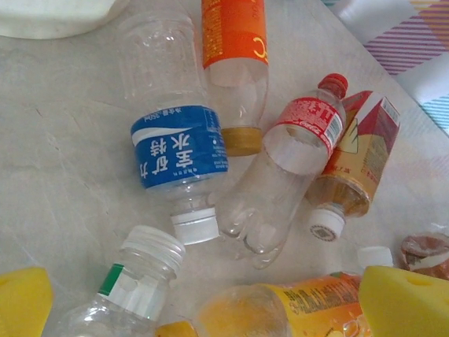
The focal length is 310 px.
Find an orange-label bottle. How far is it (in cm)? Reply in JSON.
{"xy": [233, 25], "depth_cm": 25.4}
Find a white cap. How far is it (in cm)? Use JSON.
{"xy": [195, 227], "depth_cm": 20.5}
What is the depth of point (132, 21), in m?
0.212
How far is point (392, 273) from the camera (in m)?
0.082
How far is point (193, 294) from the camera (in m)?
0.239
